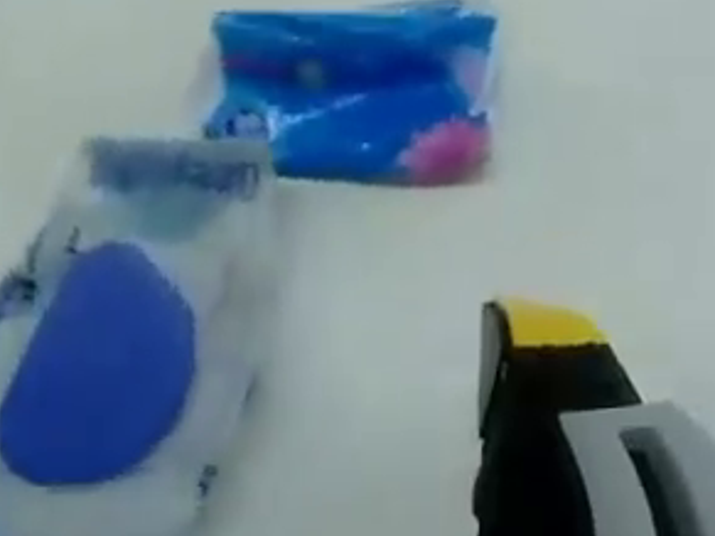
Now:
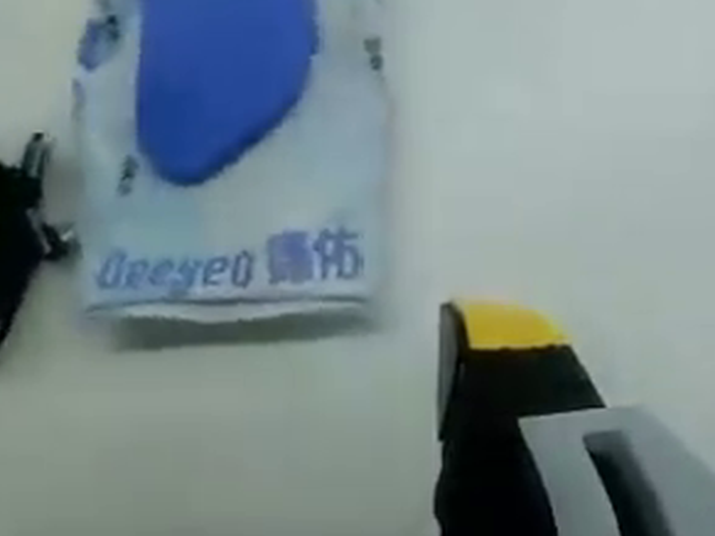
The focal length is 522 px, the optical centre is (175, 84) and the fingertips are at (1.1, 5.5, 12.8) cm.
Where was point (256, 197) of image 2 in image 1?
[58, 524]
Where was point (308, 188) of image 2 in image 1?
out of view
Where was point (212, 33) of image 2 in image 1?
[91, 364]
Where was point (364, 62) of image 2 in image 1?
[194, 482]
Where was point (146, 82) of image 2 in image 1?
[25, 369]
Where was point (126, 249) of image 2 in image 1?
out of view
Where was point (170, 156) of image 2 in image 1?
[12, 450]
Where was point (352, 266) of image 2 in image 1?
out of view
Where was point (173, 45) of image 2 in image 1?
[57, 352]
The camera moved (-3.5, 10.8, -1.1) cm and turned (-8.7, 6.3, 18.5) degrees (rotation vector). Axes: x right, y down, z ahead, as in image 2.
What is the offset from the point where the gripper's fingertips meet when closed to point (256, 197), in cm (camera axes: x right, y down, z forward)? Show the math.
Match in image 1: (58, 524)
Lens distortion: too large to triangulate
Depth by eye ≈ 16.6 cm
Right of the camera ≈ 2.7 cm
Down from the camera ≈ 3.7 cm
Offset = (right, down, depth) - fingertips = (2.7, 3.7, 16.6) - (1.1, 5.5, 12.8) = (1.6, -1.8, 3.8) cm
Would the fingertips close on that exact spot? no
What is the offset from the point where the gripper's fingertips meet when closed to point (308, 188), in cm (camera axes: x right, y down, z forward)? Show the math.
Match in image 1: out of view, so can't triangulate
Depth by eye ≈ 15.7 cm
Right of the camera = (x - centre x) × depth / focal length = (308 - 175) × 15.7 / 522 = 4.0 cm
Down from the camera = (y - centre y) × depth / focal length = (188 - 84) × 15.7 / 522 = 3.1 cm
Offset = (right, down, depth) - fingertips = (4.0, 3.1, 15.7) - (1.1, 5.5, 12.8) = (2.9, -2.4, 2.9) cm
Would the fingertips close on that exact spot? no
